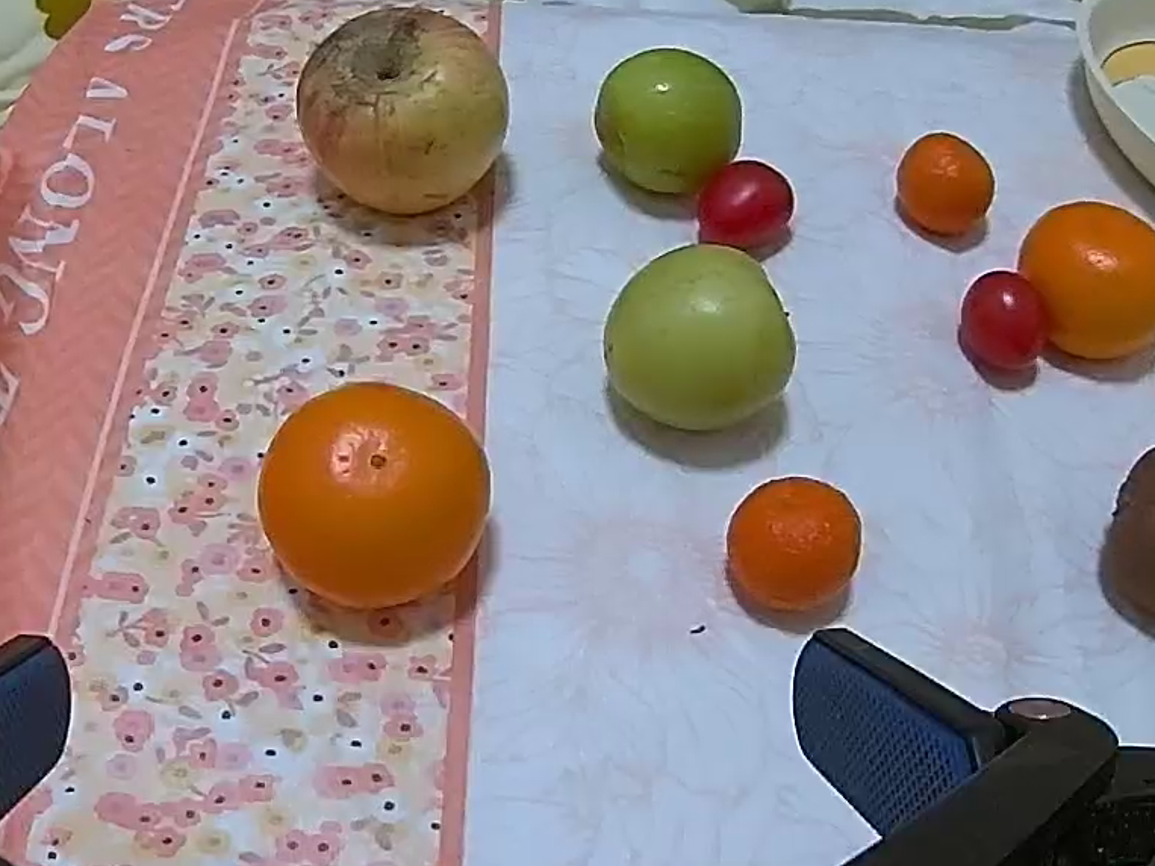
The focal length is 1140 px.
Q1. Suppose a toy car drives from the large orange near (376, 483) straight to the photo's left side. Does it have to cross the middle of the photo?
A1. no

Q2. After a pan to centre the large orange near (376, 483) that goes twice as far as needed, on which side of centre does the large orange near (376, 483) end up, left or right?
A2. right

